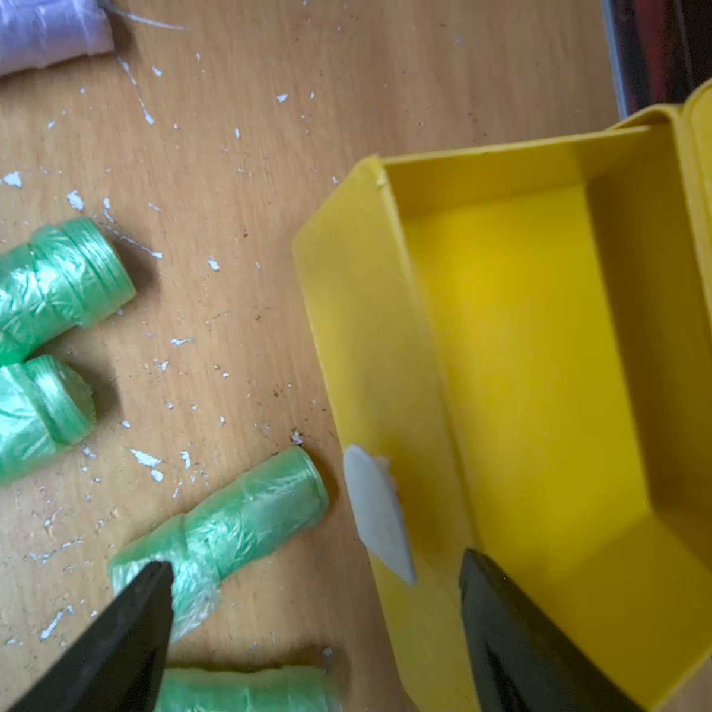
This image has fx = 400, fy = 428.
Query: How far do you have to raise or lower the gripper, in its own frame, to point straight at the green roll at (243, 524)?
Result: Down 6.1 centimeters.
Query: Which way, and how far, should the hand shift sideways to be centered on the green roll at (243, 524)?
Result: Left 3.1 centimeters.
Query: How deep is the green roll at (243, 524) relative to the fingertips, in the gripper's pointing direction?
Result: 7.0 centimeters.
